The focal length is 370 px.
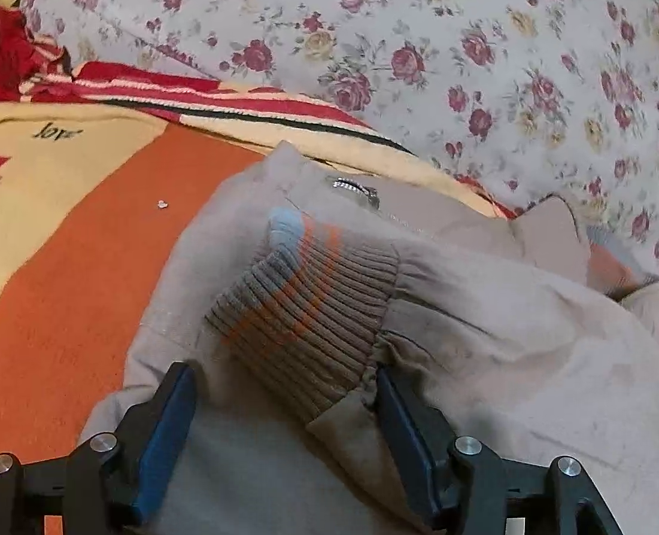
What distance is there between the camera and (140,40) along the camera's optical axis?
239 millimetres

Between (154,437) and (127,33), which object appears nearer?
(154,437)

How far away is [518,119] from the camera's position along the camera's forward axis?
24.3 centimetres

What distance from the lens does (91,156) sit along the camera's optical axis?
184 millimetres

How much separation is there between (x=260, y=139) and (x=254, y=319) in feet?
0.54

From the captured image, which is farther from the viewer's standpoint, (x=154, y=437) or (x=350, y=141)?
(x=350, y=141)

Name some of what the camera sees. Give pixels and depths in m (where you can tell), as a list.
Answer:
- orange-and-red blanket (6, 266): 0.118 m
- beige jacket (497, 313)
- floral sheet (467, 14): 0.221 m

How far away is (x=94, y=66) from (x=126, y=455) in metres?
0.32

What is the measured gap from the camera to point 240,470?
91mm

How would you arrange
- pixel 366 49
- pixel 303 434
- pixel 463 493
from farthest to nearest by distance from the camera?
pixel 366 49 → pixel 303 434 → pixel 463 493

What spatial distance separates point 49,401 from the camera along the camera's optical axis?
9.6 cm

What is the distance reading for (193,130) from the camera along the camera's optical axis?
0.765 ft

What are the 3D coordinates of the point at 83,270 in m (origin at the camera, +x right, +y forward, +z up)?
(-0.105, 0.134, 0.000)

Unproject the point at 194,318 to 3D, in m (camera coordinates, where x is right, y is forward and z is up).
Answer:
(-0.045, 0.117, -0.017)

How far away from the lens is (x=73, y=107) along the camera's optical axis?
0.700 ft

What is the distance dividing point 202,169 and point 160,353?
0.13 m

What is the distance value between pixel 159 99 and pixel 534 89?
28.5 centimetres

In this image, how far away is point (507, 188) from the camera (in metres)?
0.27
